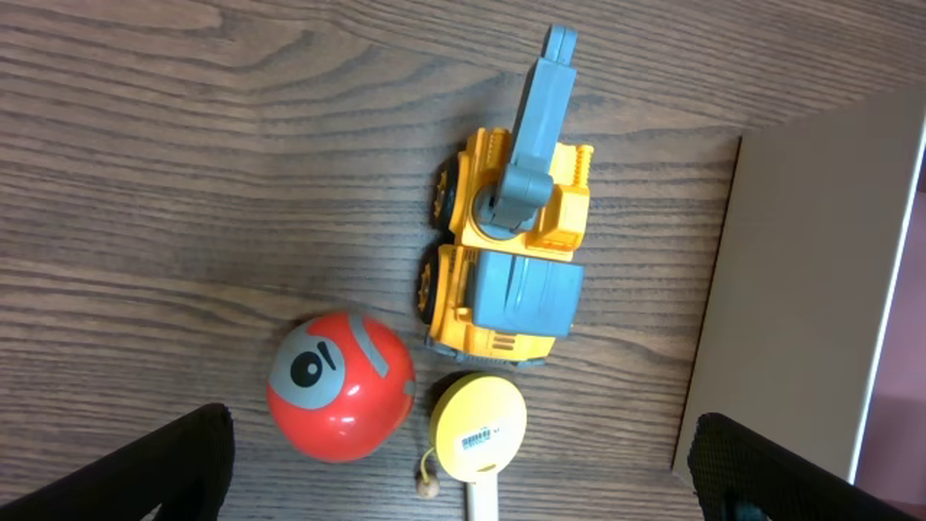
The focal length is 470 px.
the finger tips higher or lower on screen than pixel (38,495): higher
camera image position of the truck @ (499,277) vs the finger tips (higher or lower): higher
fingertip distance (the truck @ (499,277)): 0.077 m
